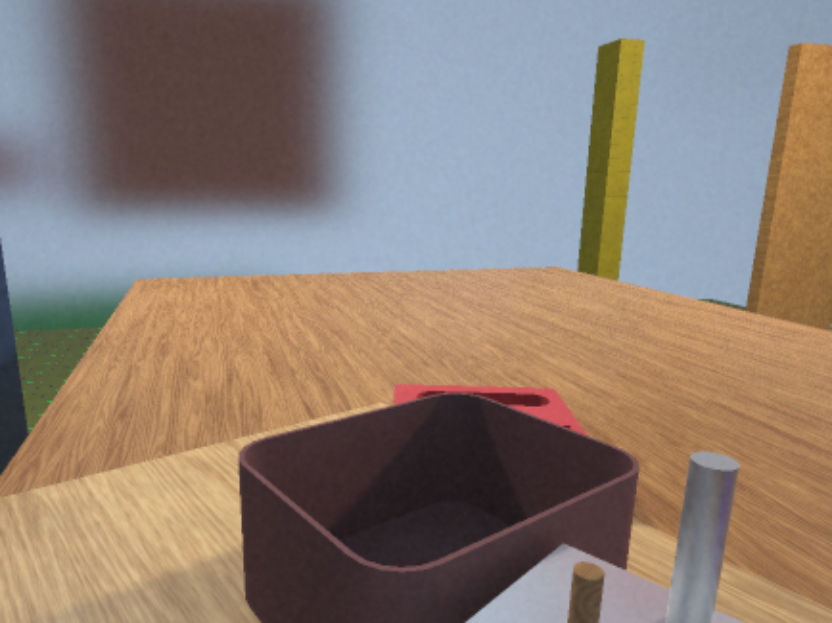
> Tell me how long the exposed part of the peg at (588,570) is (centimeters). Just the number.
3
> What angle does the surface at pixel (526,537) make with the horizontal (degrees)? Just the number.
89
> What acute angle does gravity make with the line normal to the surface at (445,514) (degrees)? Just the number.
0
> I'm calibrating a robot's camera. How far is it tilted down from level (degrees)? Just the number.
11
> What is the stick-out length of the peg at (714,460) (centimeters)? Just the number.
6
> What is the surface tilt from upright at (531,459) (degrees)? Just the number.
0
